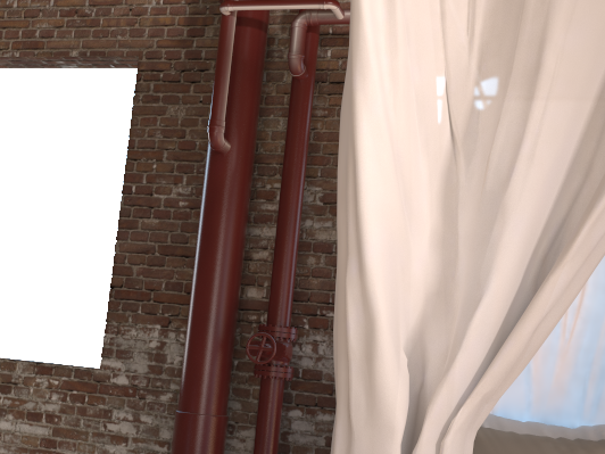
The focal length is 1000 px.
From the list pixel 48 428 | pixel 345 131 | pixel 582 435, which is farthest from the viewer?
pixel 48 428

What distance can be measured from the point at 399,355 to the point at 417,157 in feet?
1.07

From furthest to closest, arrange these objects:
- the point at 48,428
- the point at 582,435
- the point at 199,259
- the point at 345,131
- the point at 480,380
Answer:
the point at 48,428 → the point at 199,259 → the point at 582,435 → the point at 345,131 → the point at 480,380

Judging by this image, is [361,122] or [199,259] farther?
[199,259]

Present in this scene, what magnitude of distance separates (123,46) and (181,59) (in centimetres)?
39

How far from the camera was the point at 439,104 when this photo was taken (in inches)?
66.6

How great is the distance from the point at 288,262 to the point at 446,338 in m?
3.48

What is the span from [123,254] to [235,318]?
858 mm

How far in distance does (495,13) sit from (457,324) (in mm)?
521

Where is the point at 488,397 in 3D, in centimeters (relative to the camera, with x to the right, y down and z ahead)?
(29, 27, 158)

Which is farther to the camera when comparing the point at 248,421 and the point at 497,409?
the point at 248,421

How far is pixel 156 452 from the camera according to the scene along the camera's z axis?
5.37 metres

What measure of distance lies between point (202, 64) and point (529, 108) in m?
4.26

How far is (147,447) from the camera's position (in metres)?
5.38

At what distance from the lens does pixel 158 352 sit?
546 centimetres

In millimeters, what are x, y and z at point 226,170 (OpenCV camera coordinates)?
(-394, -295, 5196)

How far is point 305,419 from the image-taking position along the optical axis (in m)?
5.18

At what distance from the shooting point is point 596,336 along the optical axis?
3643 mm

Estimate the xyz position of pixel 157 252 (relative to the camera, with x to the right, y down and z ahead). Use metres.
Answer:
(-0.81, 0.14, 5.56)

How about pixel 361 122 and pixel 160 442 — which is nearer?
pixel 361 122

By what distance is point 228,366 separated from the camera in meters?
5.12

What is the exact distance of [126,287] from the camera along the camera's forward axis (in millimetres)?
5572

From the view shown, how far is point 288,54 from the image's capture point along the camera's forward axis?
513cm
